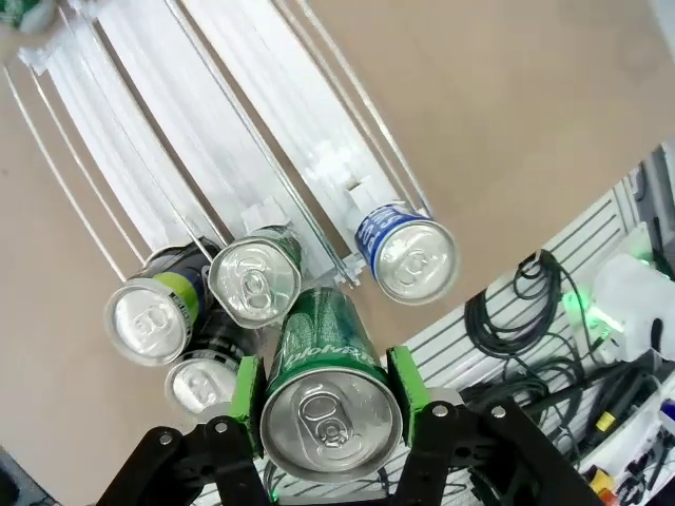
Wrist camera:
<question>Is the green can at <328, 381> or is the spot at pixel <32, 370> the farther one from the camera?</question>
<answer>the spot at pixel <32, 370></answer>
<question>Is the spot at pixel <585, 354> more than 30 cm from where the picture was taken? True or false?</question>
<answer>true</answer>
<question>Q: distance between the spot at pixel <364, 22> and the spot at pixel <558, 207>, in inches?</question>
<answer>about 11.0 in</answer>
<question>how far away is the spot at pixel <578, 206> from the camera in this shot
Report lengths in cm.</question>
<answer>about 37.3 cm</answer>
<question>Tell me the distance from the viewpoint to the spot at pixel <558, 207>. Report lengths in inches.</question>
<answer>about 14.6 in</answer>
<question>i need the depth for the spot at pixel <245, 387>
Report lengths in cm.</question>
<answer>about 12.9 cm</answer>
